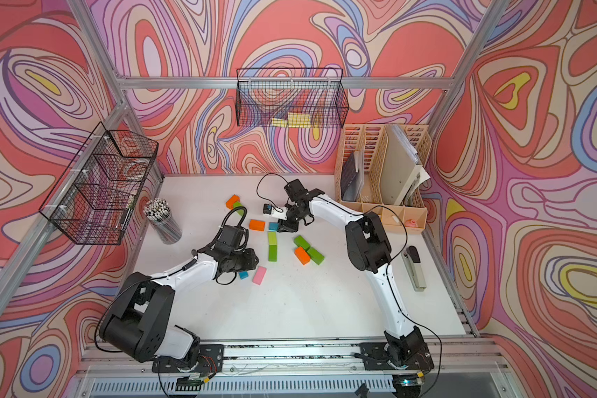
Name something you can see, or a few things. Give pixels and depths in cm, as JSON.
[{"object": "green block", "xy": [272, 250], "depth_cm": 97.3}, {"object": "green block", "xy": [317, 257], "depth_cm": 95.4}, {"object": "white folder in organizer", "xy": [402, 172], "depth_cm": 88.3}, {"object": "pink block", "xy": [260, 272], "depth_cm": 92.1}, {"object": "grey stapler", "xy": [411, 256], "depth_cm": 91.3}, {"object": "aluminium front rail", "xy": [474, 356], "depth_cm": 76.7}]
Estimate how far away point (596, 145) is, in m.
0.532
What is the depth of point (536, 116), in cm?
64.6
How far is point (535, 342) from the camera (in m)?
0.656
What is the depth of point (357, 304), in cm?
86.3
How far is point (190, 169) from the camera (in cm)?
124.6
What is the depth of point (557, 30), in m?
0.598
